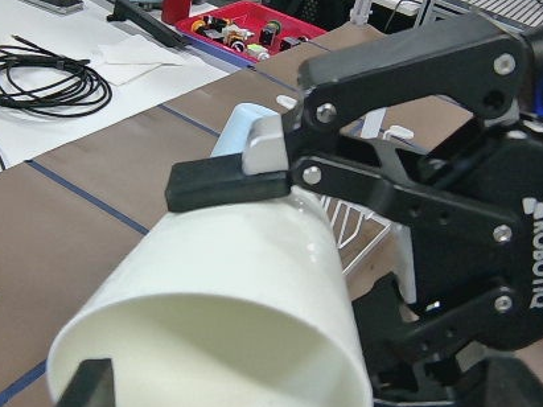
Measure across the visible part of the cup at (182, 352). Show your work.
Real size ≈ 8.9 cm
Edge pixels: (48, 379), (353, 318)
Size in pixels = √((353 - 48)² + (379 - 318)²) = 311 px
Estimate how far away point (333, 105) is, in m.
0.175
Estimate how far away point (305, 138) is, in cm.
18.1
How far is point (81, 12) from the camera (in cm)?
134.2
